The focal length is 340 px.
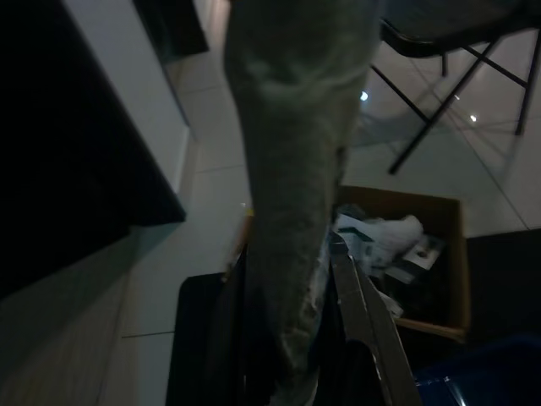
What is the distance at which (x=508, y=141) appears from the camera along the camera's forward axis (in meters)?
0.96

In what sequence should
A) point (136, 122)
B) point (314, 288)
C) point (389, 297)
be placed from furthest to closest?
point (136, 122)
point (389, 297)
point (314, 288)

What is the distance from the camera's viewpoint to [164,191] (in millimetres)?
864

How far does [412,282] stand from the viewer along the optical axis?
0.64m

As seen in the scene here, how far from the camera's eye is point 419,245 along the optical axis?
2.253ft

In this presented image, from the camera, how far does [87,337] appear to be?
2.606ft

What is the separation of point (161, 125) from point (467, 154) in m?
0.86

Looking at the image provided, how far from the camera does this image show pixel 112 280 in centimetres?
86.5

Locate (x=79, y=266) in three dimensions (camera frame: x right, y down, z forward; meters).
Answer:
(-0.518, 0.172, 0.911)

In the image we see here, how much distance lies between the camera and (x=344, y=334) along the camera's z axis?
0.06m

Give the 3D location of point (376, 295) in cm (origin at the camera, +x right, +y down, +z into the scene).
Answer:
(2.4, 2.0, 7.3)

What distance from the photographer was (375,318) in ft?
0.22

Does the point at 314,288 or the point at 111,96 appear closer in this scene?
the point at 314,288

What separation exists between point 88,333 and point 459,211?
0.88 meters

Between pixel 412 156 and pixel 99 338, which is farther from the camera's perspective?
pixel 412 156

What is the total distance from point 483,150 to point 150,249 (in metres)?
0.98

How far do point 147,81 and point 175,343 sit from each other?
65.0cm

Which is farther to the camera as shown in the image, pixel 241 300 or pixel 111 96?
pixel 111 96

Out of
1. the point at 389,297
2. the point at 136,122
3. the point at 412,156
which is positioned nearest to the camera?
the point at 389,297

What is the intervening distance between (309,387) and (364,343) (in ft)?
0.06

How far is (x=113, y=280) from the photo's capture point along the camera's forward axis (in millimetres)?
864

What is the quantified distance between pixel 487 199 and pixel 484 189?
0.112ft

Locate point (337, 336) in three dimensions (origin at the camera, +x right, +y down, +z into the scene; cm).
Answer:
(1.4, 2.7, 6.7)
